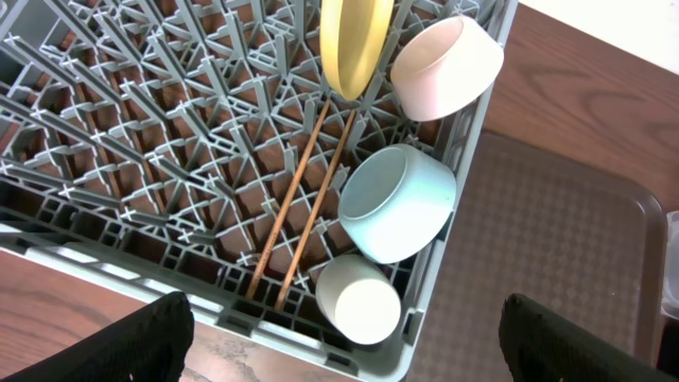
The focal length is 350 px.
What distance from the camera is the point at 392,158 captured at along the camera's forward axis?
0.320 metres

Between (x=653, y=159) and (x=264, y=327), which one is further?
(x=653, y=159)

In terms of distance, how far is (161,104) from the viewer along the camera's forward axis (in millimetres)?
403

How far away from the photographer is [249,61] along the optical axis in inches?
16.23

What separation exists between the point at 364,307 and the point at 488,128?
29.7cm

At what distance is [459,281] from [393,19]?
0.336 meters

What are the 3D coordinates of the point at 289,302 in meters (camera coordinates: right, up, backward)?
(-0.058, -0.120, -0.372)

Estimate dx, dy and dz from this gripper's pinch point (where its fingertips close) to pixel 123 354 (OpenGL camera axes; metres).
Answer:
(-0.043, 0.001, 0.027)

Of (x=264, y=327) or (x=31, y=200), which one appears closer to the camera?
(x=264, y=327)

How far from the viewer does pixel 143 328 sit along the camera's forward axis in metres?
0.075

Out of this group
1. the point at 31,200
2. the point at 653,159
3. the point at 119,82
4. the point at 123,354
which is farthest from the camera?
the point at 653,159

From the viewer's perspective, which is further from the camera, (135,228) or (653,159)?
(653,159)

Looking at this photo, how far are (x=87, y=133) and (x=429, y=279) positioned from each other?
374 millimetres

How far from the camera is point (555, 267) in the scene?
428 millimetres

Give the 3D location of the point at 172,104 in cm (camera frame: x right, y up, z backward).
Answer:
(-20.0, 10.3, -40.3)

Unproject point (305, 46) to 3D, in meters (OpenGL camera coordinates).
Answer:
(-0.046, 0.178, -0.420)

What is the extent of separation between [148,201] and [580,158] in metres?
0.543

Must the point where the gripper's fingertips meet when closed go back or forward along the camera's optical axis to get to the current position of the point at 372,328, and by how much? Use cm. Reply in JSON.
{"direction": "forward", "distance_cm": 19.4}

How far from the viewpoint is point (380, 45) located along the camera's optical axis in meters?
0.400

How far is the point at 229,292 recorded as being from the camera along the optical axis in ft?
1.192

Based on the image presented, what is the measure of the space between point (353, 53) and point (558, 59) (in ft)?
1.049

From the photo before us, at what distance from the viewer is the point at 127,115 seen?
387 mm

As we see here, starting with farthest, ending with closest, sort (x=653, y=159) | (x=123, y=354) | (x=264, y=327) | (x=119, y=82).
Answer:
1. (x=653, y=159)
2. (x=119, y=82)
3. (x=264, y=327)
4. (x=123, y=354)

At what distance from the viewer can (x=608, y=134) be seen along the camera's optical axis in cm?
47.3

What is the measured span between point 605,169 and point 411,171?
0.344 meters

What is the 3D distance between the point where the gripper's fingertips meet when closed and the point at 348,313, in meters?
0.206

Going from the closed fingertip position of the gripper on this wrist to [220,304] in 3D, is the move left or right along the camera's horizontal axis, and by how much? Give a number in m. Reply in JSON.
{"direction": "left", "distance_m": 0.115}
